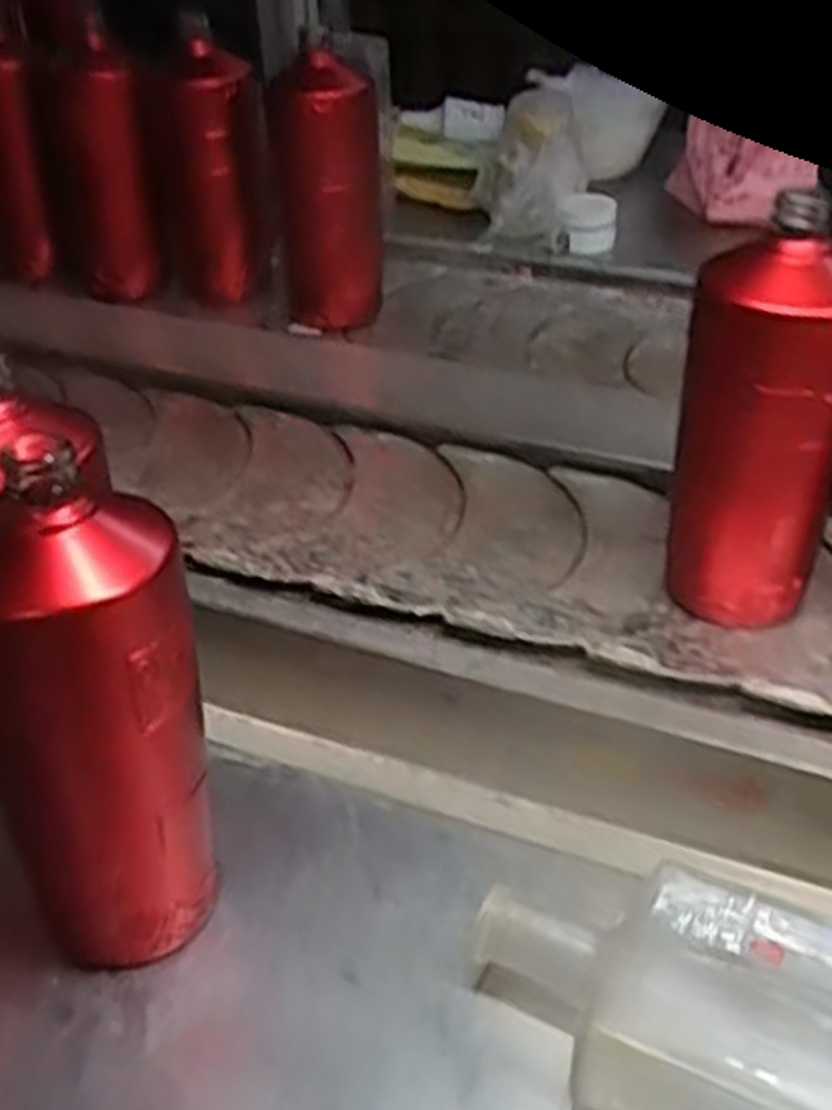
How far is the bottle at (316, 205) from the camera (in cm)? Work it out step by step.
Endpoints: (318, 42), (337, 332)
Physical size ≈ 22.9 cm
Apparent size = √((337 − 318)² + (332 − 42)²) = 291 px
Focal length ≈ 1180 px
Distance from the camera = focal length × physical size / apparent size = 1180 × 22.9 / 291 = 92.9 cm
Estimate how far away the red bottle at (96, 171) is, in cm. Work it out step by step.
Endpoints: (82, 5), (125, 302)
Physical size ≈ 25.3 cm
Apparent size = √((125 − 82)² + (302 − 5)²) = 300 px
Distance from the camera = focal length × physical size / apparent size = 1180 × 25.3 / 300 = 99.5 cm
